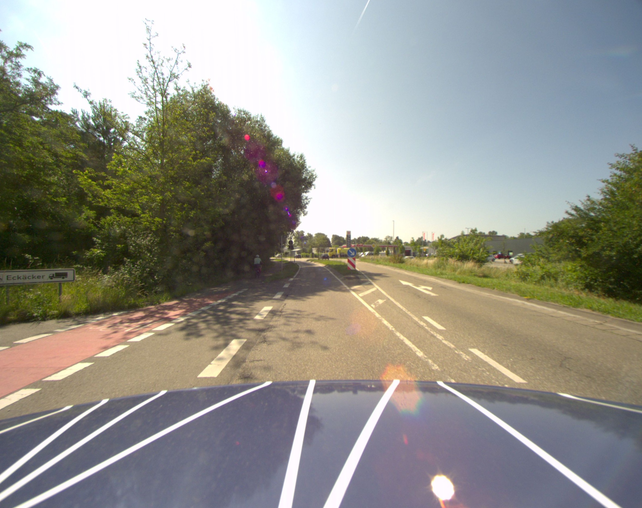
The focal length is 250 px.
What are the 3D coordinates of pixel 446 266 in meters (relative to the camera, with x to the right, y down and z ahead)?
(10.51, 1.09, 21.30)

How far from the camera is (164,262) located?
11.6 m

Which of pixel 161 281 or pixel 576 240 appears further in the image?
pixel 161 281

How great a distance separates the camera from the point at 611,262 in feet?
22.3

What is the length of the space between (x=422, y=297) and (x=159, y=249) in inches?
467

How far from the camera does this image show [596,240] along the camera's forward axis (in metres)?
7.62

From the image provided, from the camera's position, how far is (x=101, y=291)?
8547 mm

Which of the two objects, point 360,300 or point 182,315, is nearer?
point 182,315

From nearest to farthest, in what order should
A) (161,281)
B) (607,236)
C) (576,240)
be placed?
1. (607,236)
2. (576,240)
3. (161,281)

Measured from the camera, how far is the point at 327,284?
1403 cm

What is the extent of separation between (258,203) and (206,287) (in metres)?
9.85

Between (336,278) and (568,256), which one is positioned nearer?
(568,256)

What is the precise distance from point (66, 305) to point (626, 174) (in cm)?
1682

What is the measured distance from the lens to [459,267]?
21908 mm

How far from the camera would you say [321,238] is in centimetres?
5297

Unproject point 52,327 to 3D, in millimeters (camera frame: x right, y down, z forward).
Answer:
(-6849, 1874, 6079)

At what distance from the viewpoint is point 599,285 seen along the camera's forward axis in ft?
29.8

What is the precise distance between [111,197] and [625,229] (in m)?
18.2

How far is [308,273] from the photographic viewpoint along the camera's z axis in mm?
20668

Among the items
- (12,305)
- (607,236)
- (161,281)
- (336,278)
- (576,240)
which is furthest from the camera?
(336,278)

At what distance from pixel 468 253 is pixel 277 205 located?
17.2 meters

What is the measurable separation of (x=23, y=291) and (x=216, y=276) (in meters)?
9.46

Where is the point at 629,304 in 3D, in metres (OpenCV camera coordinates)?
(9.49, 1.53, 7.95)
